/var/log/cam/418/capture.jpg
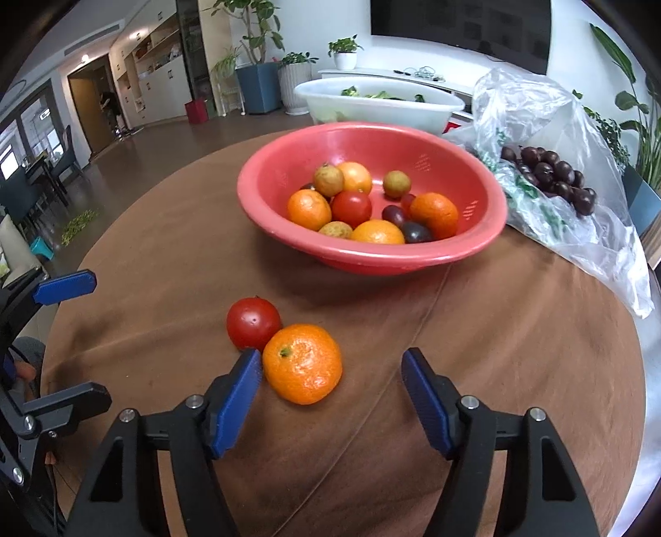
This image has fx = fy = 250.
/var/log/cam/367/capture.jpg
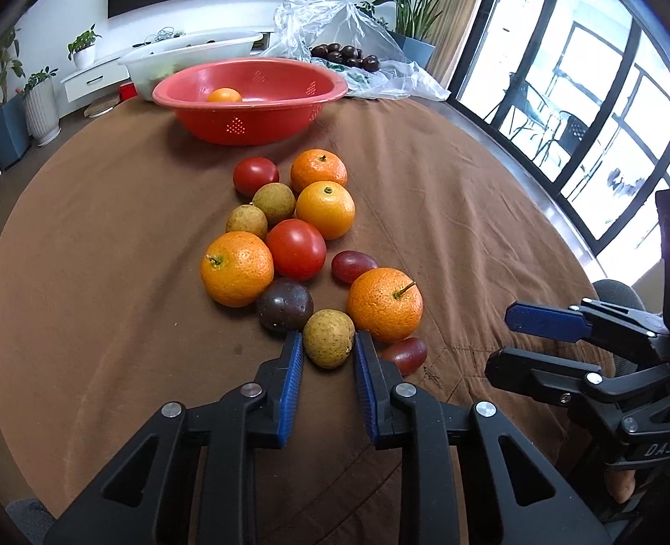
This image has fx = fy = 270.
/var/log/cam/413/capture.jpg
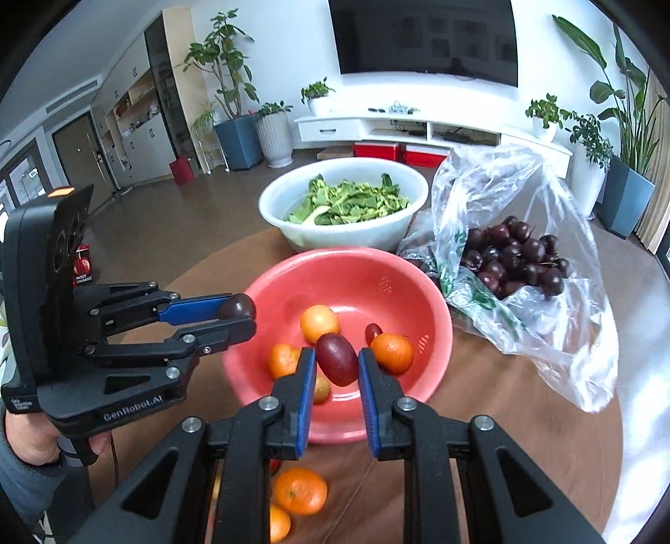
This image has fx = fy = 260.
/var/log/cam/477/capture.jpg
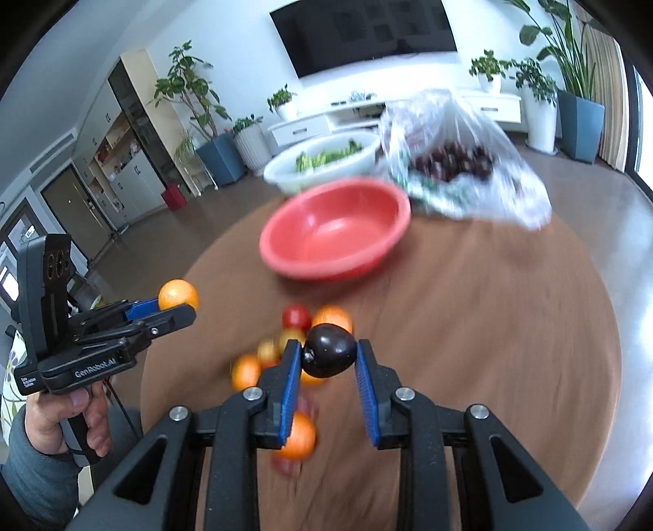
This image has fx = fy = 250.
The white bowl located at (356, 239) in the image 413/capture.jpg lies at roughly 11 inches from the camera.
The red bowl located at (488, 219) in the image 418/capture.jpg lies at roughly 5 inches from the camera.
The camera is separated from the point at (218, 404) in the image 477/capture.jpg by 9 inches.
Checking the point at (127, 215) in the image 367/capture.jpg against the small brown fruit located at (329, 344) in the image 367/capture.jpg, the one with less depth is the small brown fruit located at (329, 344) in the image 367/capture.jpg.
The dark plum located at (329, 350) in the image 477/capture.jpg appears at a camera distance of 4 inches.
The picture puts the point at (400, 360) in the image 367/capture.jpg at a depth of 5 inches.
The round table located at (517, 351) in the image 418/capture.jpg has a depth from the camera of 5 inches.
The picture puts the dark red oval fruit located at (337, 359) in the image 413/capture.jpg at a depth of 5 inches.
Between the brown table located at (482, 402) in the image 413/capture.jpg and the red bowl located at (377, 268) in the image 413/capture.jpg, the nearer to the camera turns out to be the brown table.
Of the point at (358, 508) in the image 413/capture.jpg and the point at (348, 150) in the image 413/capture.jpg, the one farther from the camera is the point at (348, 150) in the image 413/capture.jpg.
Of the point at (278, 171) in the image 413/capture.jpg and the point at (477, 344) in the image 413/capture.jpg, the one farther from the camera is the point at (278, 171) in the image 413/capture.jpg.
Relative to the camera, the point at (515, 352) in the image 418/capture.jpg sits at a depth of 5 inches.
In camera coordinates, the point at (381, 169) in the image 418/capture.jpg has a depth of 9 inches.
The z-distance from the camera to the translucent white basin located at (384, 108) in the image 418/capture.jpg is 8 inches.
